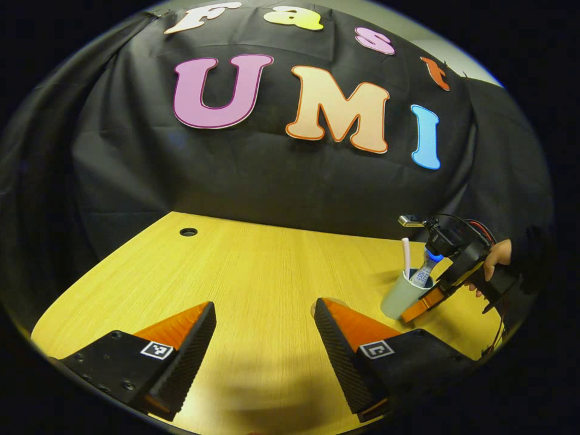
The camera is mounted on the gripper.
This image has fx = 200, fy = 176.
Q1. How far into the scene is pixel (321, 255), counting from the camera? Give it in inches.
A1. 22.1

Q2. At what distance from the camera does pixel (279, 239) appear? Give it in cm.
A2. 60.6

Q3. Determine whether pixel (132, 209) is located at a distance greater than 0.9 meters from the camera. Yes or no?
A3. No

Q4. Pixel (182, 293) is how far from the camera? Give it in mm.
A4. 305

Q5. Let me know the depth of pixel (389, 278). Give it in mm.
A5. 492

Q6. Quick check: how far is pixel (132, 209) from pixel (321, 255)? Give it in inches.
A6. 26.3

